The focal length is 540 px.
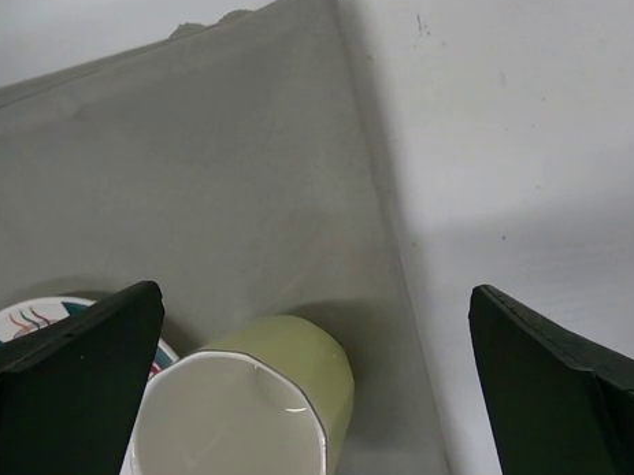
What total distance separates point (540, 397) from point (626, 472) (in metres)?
0.029

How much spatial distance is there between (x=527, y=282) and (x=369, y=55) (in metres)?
0.156

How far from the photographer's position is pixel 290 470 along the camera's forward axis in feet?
0.745

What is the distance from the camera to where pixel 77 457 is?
4.21 inches

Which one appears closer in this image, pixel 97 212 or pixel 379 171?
pixel 379 171

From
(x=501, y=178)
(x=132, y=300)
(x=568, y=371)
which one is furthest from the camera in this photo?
(x=501, y=178)

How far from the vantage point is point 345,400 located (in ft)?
0.840

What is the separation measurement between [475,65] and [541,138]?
0.178 ft

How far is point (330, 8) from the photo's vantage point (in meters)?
0.286

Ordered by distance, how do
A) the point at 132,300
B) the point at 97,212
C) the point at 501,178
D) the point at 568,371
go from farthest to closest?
the point at 97,212 > the point at 501,178 > the point at 132,300 > the point at 568,371

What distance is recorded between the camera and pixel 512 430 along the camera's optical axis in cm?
11.1

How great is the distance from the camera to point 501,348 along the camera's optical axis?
0.118 m

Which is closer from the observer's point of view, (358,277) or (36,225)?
(358,277)

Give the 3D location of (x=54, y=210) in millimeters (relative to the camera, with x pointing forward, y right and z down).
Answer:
(348, -168, -18)

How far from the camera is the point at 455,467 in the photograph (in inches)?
11.91

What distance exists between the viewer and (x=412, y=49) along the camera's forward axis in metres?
0.299

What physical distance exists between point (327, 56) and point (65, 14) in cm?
18.5

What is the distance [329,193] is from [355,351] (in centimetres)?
9.0

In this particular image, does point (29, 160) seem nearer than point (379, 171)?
No

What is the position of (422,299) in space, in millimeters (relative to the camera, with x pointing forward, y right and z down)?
(304, 60, 35)

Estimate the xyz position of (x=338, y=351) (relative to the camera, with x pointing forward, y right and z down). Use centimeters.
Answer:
(28.4, 1.2, 6.0)

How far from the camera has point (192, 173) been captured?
32.4 cm

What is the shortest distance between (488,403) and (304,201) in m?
0.193
